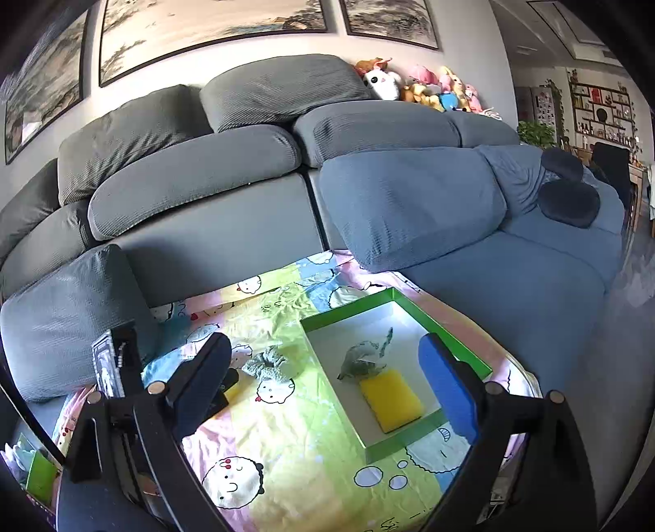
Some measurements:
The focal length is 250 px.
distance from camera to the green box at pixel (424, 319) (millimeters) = 401
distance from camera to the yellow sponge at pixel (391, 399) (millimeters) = 310
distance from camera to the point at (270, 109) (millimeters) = 662
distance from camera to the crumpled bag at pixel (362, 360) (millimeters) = 342
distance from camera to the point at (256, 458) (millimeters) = 273
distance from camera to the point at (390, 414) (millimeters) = 291
